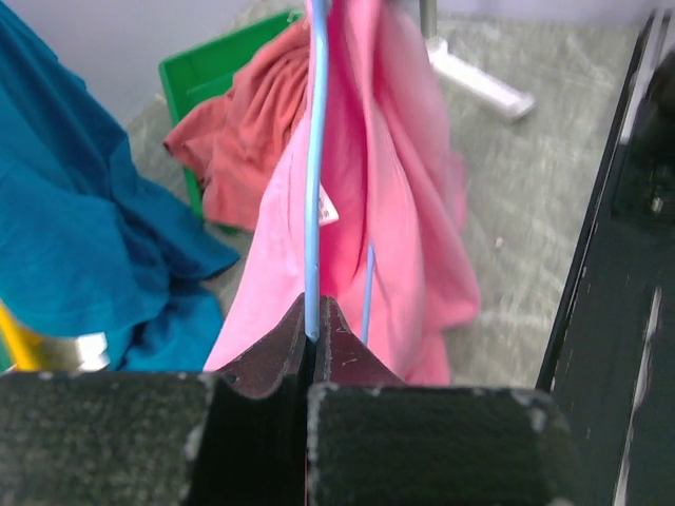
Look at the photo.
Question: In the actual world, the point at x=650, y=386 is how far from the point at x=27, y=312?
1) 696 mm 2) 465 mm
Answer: 2

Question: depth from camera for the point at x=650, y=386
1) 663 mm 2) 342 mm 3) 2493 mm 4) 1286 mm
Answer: 2

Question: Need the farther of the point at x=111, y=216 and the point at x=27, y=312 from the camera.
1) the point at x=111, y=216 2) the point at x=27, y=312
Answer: 1

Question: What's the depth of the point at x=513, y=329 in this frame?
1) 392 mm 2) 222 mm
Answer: 1

